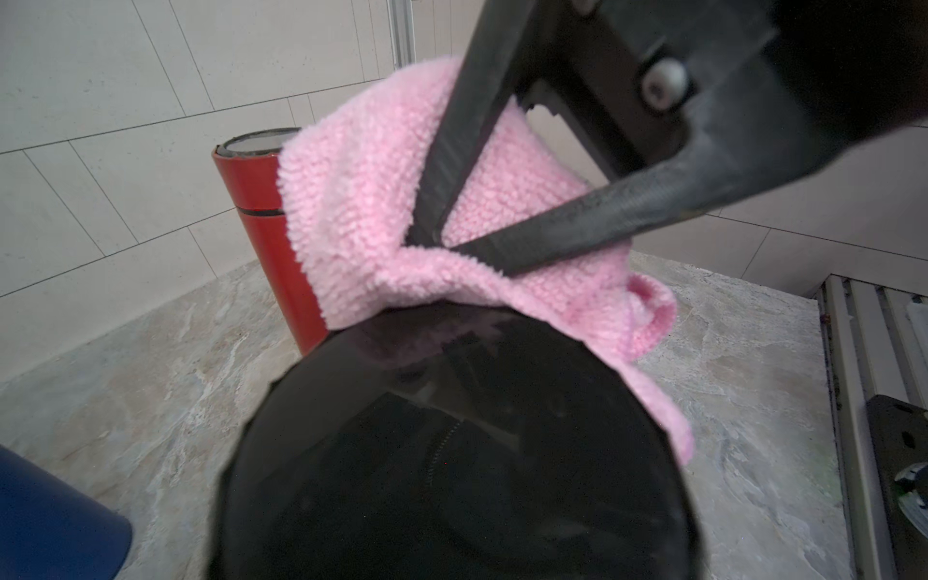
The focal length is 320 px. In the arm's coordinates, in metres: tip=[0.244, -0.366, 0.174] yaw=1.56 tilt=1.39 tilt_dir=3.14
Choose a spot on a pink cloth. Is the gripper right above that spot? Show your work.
Pink cloth: pixel (362, 200)
Going straight down, the gripper lands: below the picture
Error right in the picture: about -0.014 m
Error up in the picture: about 0.022 m
Picture right, in the arm's axes = (cos(yaw), sin(yaw)) = (cos(1.56), sin(1.56)) = (0.011, 1.000)
Picture up, in the arm's axes = (-sin(yaw), cos(yaw)) = (-1.000, 0.011)
Move = error right * picture right + error up * picture up = -0.014 * (0.011, 1.000) + 0.022 * (-1.000, 0.011) = (-0.022, -0.014) m
Goal = tip + move = (0.244, -0.366) + (-0.022, -0.014) = (0.222, -0.380) m
Length of the move = sqrt((-0.022)^2 + (-0.014)^2) = 0.026 m
Lined up (within 0.02 m)? 0.026 >= 0.02, so no
